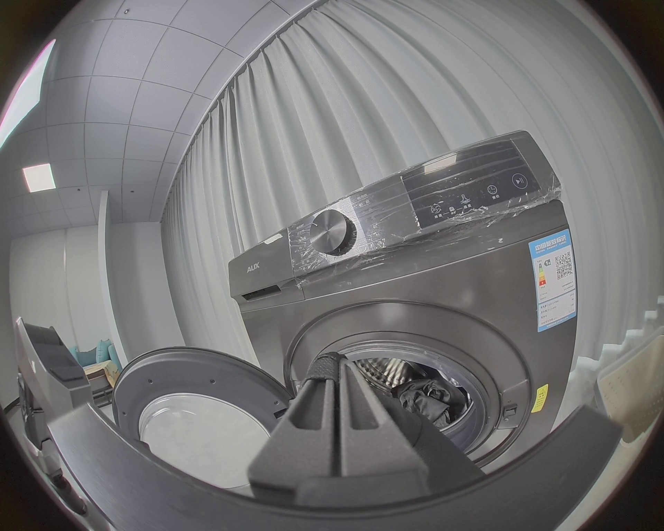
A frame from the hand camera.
depth at the surface at (232, 157) (millimetres): 1167
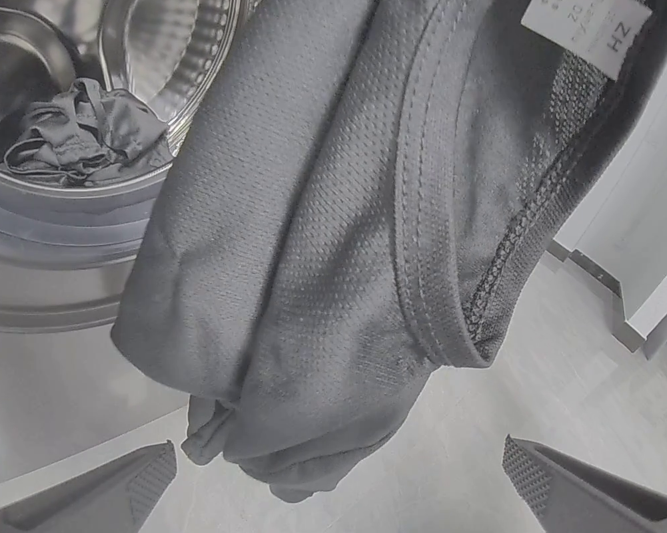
depth at the surface at (49, 306) (millimetres): 225
